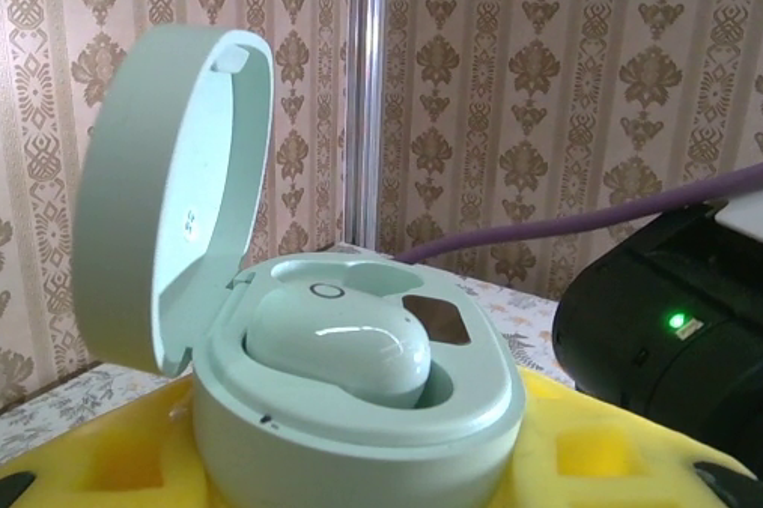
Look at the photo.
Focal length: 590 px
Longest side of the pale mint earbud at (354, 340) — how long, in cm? 2.2 cm
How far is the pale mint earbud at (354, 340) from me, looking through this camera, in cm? 6.5 cm
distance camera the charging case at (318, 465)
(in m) 0.053 m
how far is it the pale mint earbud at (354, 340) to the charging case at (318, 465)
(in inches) 0.6 in
